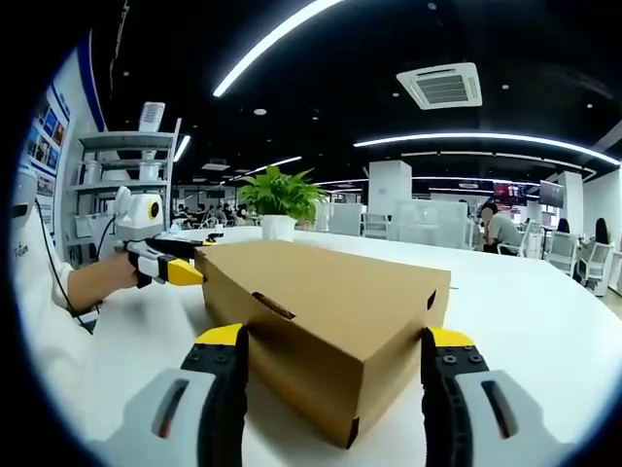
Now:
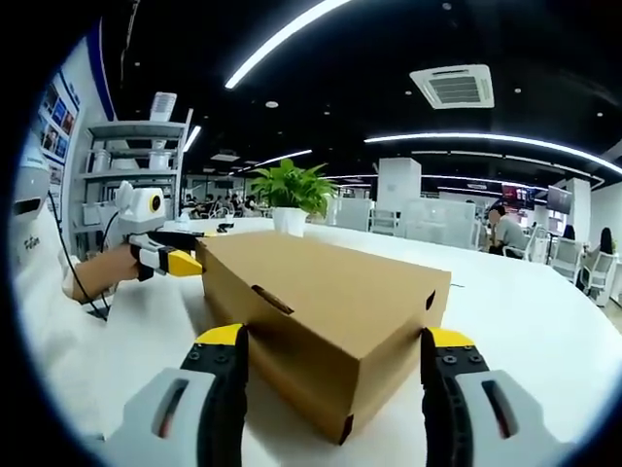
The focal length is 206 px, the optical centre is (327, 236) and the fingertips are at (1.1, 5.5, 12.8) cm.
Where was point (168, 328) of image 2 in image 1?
[167, 337]
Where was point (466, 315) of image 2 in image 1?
[467, 315]
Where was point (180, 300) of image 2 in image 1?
[180, 310]
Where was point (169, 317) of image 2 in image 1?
[168, 327]
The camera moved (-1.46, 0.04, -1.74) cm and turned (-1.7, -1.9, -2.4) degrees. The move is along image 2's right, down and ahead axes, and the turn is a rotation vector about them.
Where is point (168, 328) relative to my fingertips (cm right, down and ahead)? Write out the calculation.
Same point in image 1: (167, 337)
Lens distortion: too large to triangulate
Depth by eye ≈ 17.3 cm
Right of the camera ≈ -19.2 cm
Down from the camera ≈ 11.1 cm
Offset = (right, down, depth) - fingertips = (-19.2, 11.1, 17.3) - (1.1, 5.5, 12.8) = (-20.3, 5.6, 4.5) cm
If I closed now, would that point be between the fingertips? no
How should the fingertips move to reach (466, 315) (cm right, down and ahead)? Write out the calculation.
Same point in image 1: (467, 315)
Lens distortion: too large to triangulate
Depth by eye ≈ 24.9 cm
Right of the camera ≈ 21.9 cm
Down from the camera ≈ 12.3 cm
Offset = (right, down, depth) - fingertips = (21.9, 12.3, 24.9) - (1.1, 5.5, 12.8) = (20.8, 6.8, 12.1) cm
If I closed now, would that point be between the fingertips? no
